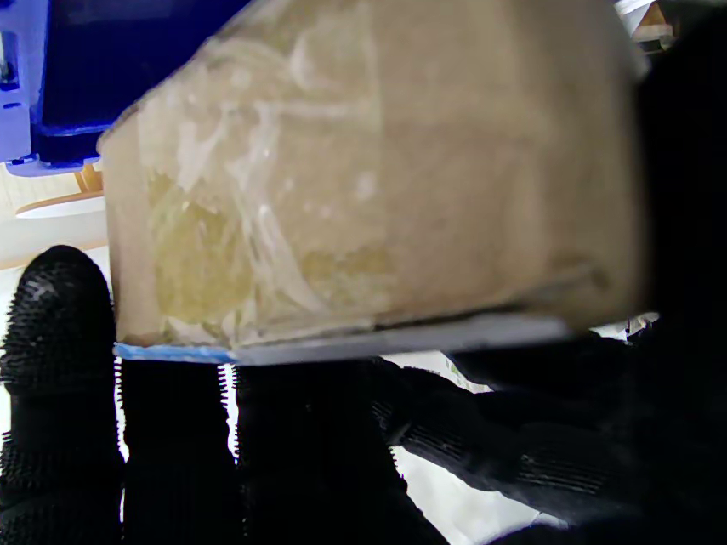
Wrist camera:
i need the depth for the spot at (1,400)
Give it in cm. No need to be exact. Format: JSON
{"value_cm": 43}

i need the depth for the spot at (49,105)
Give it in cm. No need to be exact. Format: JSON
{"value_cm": 21}

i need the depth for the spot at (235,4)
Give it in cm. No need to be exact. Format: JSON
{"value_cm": 27}

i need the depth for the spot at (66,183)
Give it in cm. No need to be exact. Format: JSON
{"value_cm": 52}

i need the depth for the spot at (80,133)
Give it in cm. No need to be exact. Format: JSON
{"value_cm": 22}

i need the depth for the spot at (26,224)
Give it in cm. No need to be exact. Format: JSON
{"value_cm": 48}

